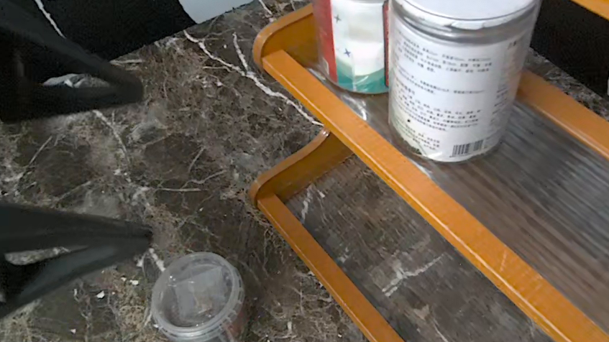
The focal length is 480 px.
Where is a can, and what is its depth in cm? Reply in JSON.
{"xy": [466, 6], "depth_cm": 24.8}
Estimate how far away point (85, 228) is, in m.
0.214
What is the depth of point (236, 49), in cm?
64.8
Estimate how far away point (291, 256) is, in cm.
47.0
